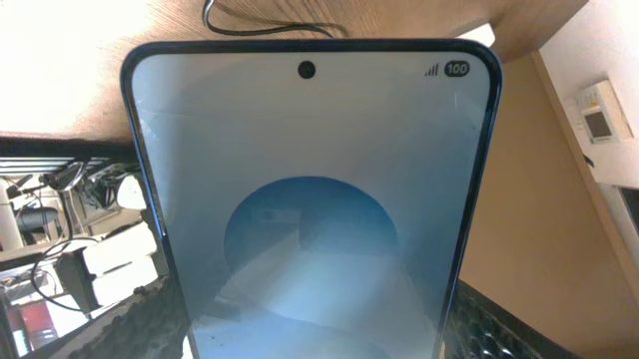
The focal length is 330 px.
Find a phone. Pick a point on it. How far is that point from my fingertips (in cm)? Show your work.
Where the fingertips would meet: at (316, 294), depth: about 9.5 cm
Phone: at (312, 140), depth: about 6.8 cm
Ahead = object depth - fingertip depth = 6.8 - 9.5 = -2.7 cm
Right of the fingertips: about -0.1 cm
Down from the fingertips: about -4.2 cm
Distance = sqrt(ahead^2 + right^2 + down^2) = sqrt((-2.7)^2 + (-0.1)^2 + (-4.2)^2) = 5.0 cm
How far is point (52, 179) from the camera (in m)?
0.439
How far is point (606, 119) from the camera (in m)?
0.625
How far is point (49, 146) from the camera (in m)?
0.380
